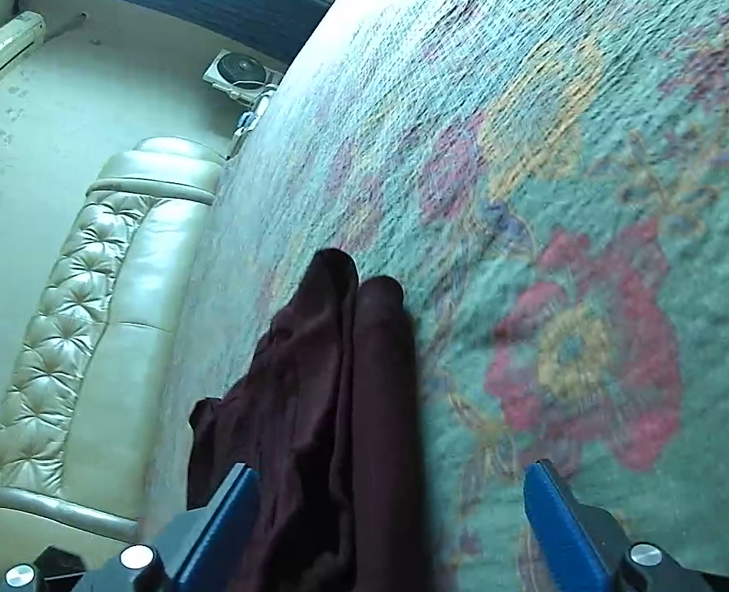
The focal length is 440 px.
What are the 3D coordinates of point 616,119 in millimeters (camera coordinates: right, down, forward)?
(91, -69, 137)

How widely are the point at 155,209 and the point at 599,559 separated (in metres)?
1.733

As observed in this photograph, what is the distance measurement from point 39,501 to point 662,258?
1.363 metres

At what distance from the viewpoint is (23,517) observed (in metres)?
0.830

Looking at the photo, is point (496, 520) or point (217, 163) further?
point (217, 163)

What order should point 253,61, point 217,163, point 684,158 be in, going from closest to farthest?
point 684,158 < point 217,163 < point 253,61

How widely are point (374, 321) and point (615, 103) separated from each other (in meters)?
0.141

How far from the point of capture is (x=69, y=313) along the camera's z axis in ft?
4.087

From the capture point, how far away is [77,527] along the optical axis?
2.932 feet

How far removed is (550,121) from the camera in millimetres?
172

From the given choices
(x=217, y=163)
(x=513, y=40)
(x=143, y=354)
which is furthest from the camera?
(x=217, y=163)

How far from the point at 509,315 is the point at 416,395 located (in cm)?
5.7

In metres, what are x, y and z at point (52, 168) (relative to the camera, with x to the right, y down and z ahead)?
(-1.471, -0.662, 1.678)

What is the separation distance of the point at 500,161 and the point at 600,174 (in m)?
0.063

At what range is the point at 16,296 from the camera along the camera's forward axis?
1.356 meters

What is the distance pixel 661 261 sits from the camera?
11.1 cm

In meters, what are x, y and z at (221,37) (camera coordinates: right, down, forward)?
(-0.984, -1.800, 2.576)

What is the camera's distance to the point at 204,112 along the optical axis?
2.259 metres

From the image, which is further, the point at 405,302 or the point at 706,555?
the point at 405,302

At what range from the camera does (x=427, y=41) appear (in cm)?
33.2

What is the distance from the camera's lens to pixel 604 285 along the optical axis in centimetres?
12.8

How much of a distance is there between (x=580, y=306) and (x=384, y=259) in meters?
0.151
